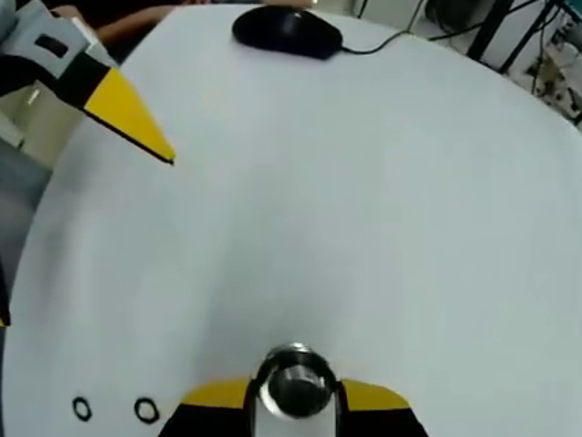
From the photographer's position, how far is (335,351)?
154mm

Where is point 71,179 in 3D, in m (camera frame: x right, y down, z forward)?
(-0.185, -0.041, 0.192)

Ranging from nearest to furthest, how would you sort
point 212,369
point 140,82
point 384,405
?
point 384,405 < point 212,369 < point 140,82

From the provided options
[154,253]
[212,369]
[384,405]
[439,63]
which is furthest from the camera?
[439,63]

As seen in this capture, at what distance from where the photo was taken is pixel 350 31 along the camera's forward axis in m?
0.268

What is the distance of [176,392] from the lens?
0.458 ft

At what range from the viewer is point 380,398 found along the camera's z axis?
0.078 metres

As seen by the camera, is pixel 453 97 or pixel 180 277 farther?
pixel 453 97

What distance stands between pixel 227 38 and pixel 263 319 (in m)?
0.273

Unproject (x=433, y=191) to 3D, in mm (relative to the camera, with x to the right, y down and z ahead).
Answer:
(106, -23, 197)

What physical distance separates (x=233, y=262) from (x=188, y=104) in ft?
0.466

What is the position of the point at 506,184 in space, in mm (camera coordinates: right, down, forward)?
(194, -38, 206)

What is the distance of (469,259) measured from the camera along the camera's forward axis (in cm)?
17.9

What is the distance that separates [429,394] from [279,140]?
7.98 inches

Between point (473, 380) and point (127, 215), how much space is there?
10.67 inches

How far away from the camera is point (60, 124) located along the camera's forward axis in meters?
0.247

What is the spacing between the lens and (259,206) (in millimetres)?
186

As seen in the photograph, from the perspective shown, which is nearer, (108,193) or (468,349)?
(468,349)

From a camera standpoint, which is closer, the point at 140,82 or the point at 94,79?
the point at 94,79

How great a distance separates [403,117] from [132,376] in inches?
11.02

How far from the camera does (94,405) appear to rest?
0.130 meters

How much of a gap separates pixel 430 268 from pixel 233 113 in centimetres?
18.4

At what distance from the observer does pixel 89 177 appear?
192mm
